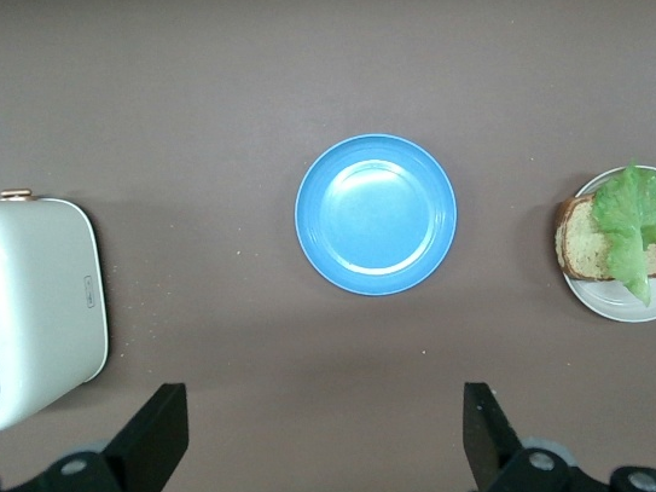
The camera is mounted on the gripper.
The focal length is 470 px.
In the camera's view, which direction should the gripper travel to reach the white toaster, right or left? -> left
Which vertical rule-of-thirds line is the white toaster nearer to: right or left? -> left
